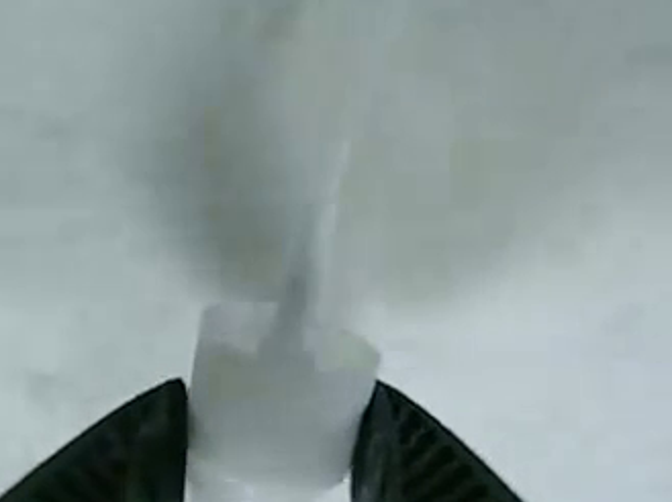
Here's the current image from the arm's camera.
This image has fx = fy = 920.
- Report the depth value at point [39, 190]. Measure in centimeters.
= 15.2
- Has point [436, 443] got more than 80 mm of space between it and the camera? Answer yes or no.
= yes
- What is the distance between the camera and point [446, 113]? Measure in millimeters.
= 140
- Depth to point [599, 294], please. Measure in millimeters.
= 153
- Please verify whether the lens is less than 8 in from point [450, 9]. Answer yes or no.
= yes
